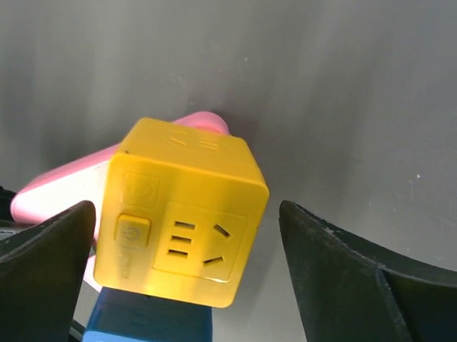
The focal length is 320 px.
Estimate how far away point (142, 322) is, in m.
0.150
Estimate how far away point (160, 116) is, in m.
0.216
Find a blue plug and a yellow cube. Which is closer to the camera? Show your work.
Blue plug: at (132, 325), depth ≈ 14.8 cm
Yellow cube: at (187, 194), depth ≈ 10.9 cm
Depths: 10.9 < 14.8
Closer to the camera: yellow cube
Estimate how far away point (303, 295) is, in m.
0.118
